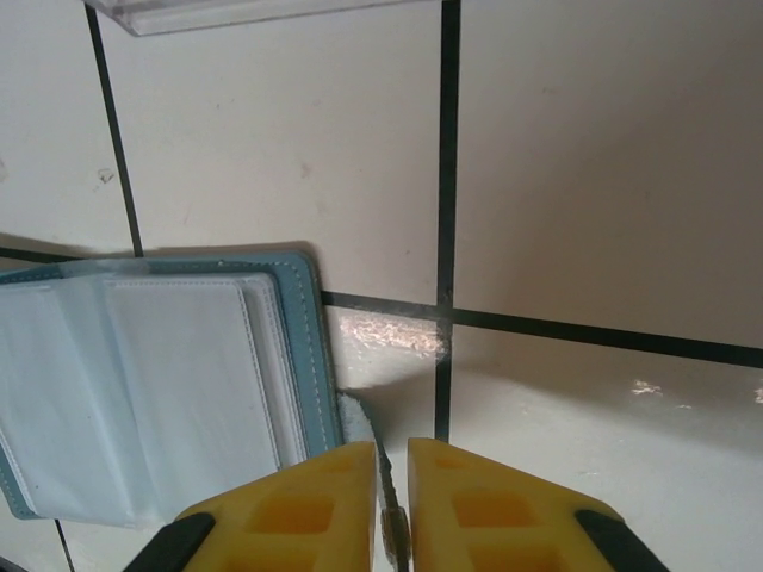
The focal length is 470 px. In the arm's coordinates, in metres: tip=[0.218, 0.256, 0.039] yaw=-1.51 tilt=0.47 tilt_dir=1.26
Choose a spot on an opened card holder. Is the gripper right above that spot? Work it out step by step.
Opened card holder: at (156, 395)
Where the gripper would land: (439, 396)
Gap right in the image ≈ -0.090 m
Gap up in the image ≈ -0.014 m
Image right, in the arm's axes = (cos(yaw), sin(yaw)) = (cos(-1.51), sin(-1.51)) = (0.061, -0.998)
Image up, in the arm's axes = (-sin(yaw), cos(yaw)) = (0.998, 0.061)
Move = gap right * image right + gap up * image up = -0.090 * (0.061, -0.998) + (-0.014) * (0.998, 0.061) = (-0.019, 0.089) m
Target = tip + move = (0.218, 0.256) + (-0.019, 0.089) = (0.199, 0.345) m
Length of the move = sqrt((-0.019)^2 + 0.089^2) = 0.091 m
Lined up (within 0.02 m)? 0.091 >= 0.02, so no
